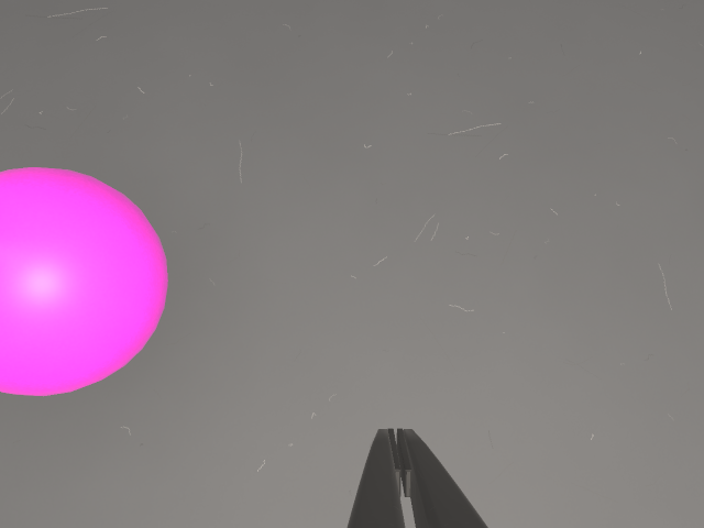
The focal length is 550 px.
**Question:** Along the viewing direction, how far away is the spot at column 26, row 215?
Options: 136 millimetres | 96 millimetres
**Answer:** 136 millimetres

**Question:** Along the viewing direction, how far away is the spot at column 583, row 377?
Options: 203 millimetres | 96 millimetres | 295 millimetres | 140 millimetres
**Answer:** 203 millimetres

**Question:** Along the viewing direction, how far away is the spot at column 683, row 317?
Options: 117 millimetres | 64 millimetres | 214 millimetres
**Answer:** 214 millimetres

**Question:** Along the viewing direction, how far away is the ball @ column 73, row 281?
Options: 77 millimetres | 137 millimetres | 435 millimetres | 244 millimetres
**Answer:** 137 millimetres

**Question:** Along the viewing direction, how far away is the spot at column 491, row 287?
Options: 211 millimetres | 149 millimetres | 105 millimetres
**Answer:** 211 millimetres

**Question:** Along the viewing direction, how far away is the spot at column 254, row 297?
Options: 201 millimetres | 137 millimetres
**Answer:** 201 millimetres

